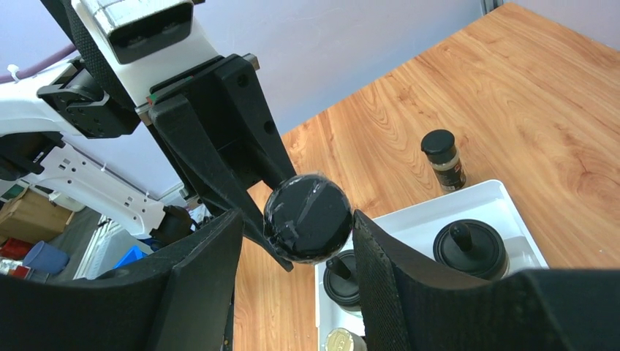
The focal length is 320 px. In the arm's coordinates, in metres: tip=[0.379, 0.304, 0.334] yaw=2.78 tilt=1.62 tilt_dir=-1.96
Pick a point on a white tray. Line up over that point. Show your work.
White tray: pixel (481, 202)
Where the gripper would land: (294, 214)
Offset right in the image ~ 0.115 m
Offset up in the image ~ 0.173 m
Image right, in the arm's axes = (cos(yaw), sin(yaw)) = (cos(2.78), sin(2.78)) = (-0.935, 0.354)
Image up, in the arm's axes = (-sin(yaw), cos(yaw)) = (-0.354, -0.935)
Move = offset right * image right + offset up * image up = 0.115 * (-0.935, 0.354) + 0.173 * (-0.354, -0.935) = (-0.169, -0.121) m
Goal = tip + move = (0.379, 0.304) + (-0.169, -0.121) = (0.210, 0.183) m
Distance to move = sqrt((-0.169)**2 + (-0.121)**2) = 0.208 m
Already lined up (within 0.02 m)? 0.208 >= 0.02, so no
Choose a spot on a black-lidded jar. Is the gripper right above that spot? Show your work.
Black-lidded jar: pixel (440, 150)
Where the gripper would land: (294, 214)
Offset right in the image ~ 0.087 m
Offset up in the image ~ 0.200 m
Image right, in the arm's axes = (cos(yaw), sin(yaw)) = (cos(2.78), sin(2.78)) = (-0.935, 0.354)
Image up, in the arm's axes = (-sin(yaw), cos(yaw)) = (-0.354, -0.935)
Move = offset right * image right + offset up * image up = 0.087 * (-0.935, 0.354) + 0.200 * (-0.354, -0.935) = (-0.152, -0.156) m
Goal = tip + move = (0.379, 0.304) + (-0.152, -0.156) = (0.227, 0.148) m
Distance to move = sqrt((-0.152)**2 + (-0.156)**2) = 0.218 m
Lined up (within 0.02 m)? 0.218 >= 0.02, so no
